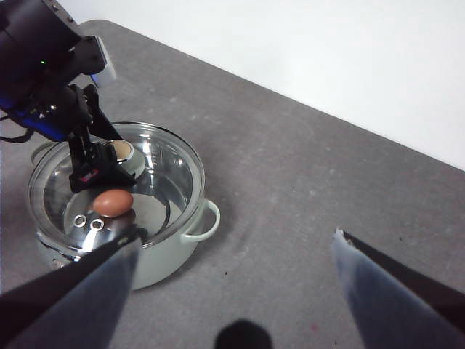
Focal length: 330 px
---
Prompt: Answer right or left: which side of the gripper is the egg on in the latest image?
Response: left

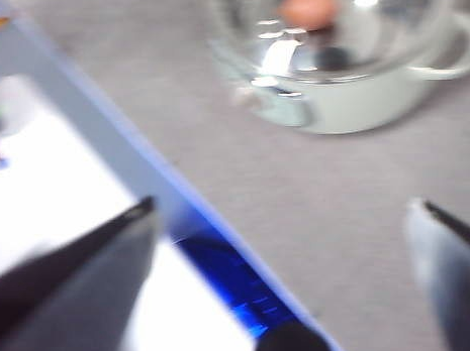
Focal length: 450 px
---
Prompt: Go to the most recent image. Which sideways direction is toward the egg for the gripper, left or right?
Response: right

